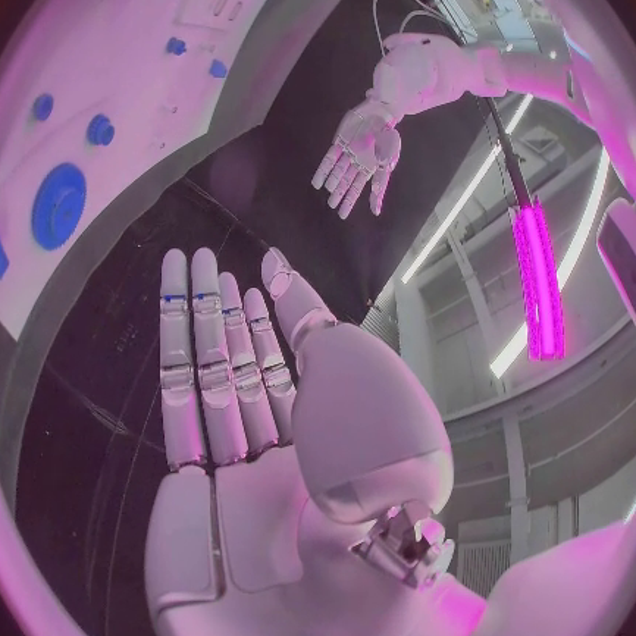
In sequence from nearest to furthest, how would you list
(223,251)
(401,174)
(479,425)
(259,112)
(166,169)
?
(166,169)
(259,112)
(223,251)
(401,174)
(479,425)

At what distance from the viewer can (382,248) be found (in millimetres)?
1222

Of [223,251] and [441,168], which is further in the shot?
[441,168]

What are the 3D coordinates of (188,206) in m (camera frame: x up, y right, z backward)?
(0.369, -0.525, -0.659)

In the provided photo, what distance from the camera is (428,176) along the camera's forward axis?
101.7cm

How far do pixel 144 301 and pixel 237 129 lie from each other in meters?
0.552

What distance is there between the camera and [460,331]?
2.304 metres

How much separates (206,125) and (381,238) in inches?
43.41

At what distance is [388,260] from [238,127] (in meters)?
1.106

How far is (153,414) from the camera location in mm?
511

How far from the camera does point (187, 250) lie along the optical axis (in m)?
0.664

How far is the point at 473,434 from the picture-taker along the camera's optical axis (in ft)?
4.373

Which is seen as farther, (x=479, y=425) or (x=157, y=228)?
(x=479, y=425)

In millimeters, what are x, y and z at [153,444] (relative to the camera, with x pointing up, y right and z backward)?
(-342, -565, -481)

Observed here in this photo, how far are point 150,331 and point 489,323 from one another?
272.1 centimetres

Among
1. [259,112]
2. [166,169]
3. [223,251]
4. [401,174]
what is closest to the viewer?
[166,169]

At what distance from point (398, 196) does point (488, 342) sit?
1632 mm

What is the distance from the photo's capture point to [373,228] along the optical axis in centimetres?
113.6

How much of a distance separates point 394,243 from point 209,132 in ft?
3.916

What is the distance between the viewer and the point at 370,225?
1121 mm

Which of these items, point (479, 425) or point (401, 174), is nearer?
point (401, 174)

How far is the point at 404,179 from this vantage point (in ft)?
3.329

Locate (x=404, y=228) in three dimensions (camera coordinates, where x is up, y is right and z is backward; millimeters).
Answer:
(478, 572, -1189)
